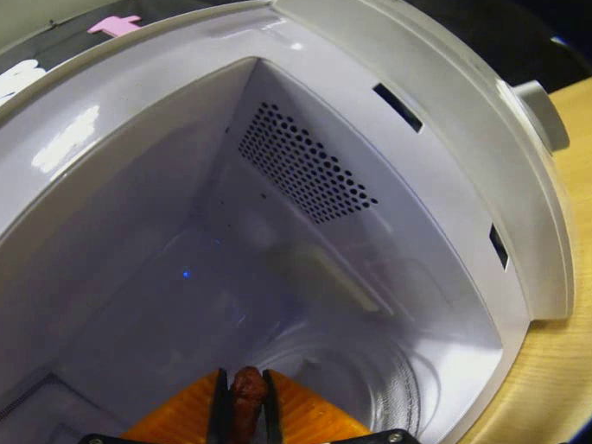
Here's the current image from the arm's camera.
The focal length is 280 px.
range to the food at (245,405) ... 90mm
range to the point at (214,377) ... 101mm
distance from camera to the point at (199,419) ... 69mm
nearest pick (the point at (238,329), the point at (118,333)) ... the point at (118,333)
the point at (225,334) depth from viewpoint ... 272mm
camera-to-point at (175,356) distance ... 245mm
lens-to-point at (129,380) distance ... 215mm
